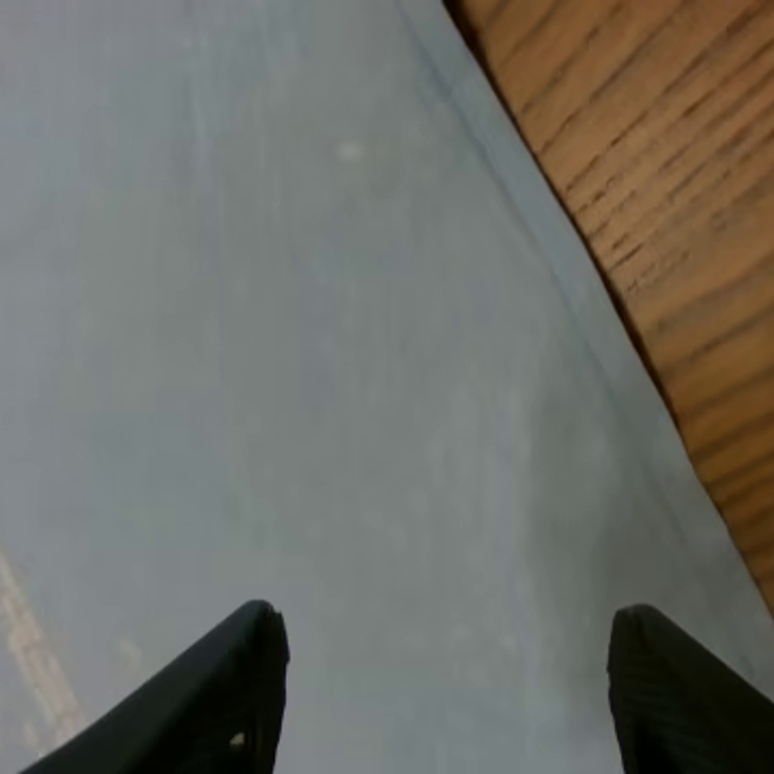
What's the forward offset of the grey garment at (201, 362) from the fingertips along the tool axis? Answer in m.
0.118 m
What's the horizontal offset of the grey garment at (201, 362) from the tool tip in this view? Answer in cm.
left 7.3 cm
